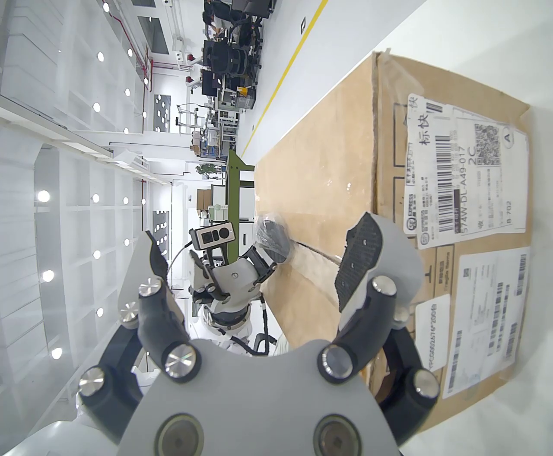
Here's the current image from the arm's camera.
- In three-dimensional space, how far apart are the spot at pixel (297, 96) and the spot at pixel (425, 106)? Reply in plain English.
- My estimate is 2.2 m.
- how far away is the shipping labels at (467, 173) from the camera in this shot
Reply in plain English.
- About 0.1 m.
- The spot at pixel (157, 60) or the spot at pixel (297, 96): which one is nearer the camera? Reply in plain English.
- The spot at pixel (297, 96) is nearer the lens.
- Can you see whether the spot at pixel (60, 174) or the spot at pixel (152, 67) is farther from the camera? Reply in plain English.
- That's the spot at pixel (152, 67).
- What's the distance from my viewpoint to the spot at pixel (425, 106)? Reply in plain English.
- Depth: 0.1 m.
- Camera-to-spot at pixel (95, 52) range? Reply in plain English.
- It's 3.9 m away.
- So is the spot at pixel (156, 121) further from the camera than 2.7 m, would you say? Return a boolean.
- True
- How far is the shipping labels at (467, 173) from the spot at pixel (95, 52)? Reply in plain English.
- Straight line: 6.4 m.
